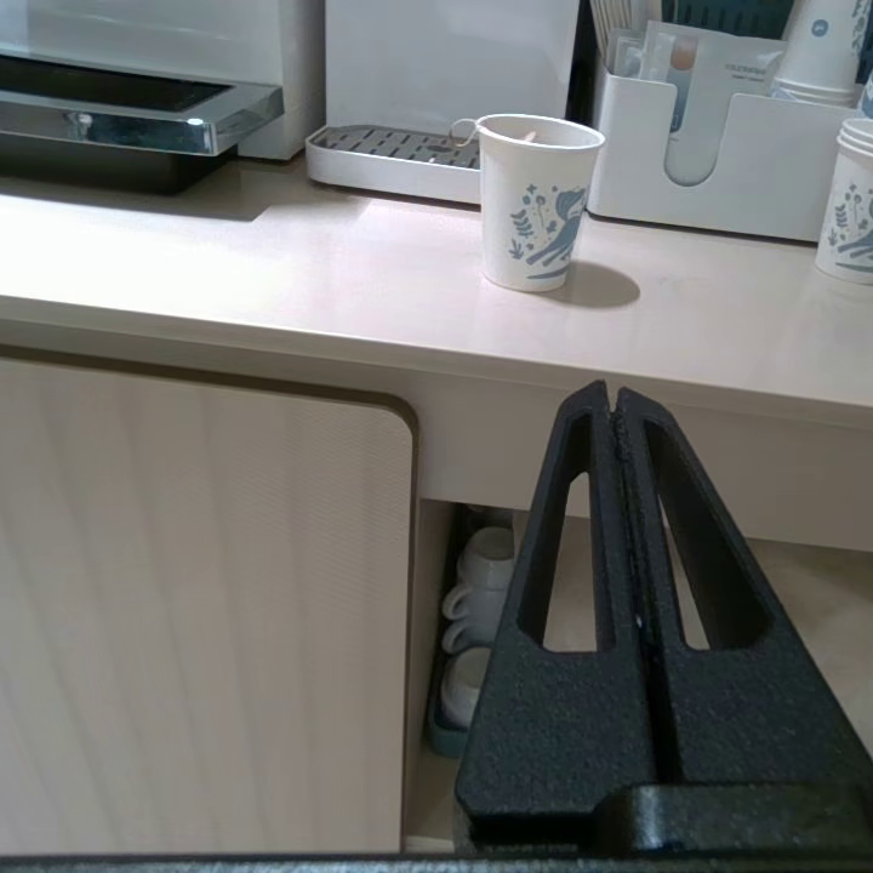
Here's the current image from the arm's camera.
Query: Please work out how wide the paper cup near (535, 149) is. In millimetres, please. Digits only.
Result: 60
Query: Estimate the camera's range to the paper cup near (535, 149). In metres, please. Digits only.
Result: 0.43
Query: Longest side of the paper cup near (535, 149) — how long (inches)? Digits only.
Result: 4
